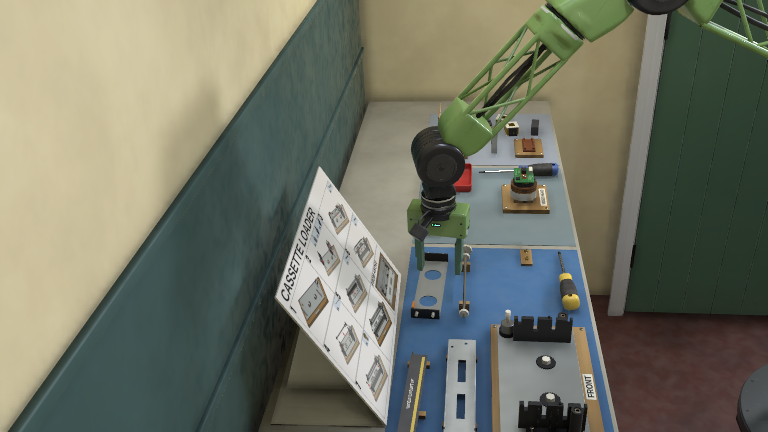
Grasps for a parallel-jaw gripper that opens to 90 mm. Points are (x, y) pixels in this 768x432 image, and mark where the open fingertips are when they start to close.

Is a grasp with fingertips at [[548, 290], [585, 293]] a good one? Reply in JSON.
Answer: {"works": true}

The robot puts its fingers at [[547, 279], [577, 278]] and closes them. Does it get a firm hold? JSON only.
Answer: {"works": false, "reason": "slips"}

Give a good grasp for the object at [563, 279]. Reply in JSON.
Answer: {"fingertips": [[554, 295], [579, 294]]}

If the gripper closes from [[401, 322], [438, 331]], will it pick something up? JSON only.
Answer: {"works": false, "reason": "misses"}

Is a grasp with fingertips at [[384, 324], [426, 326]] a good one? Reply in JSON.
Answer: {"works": false, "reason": "misses"}

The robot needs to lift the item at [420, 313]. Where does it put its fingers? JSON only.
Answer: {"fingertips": [[406, 316], [442, 319]]}

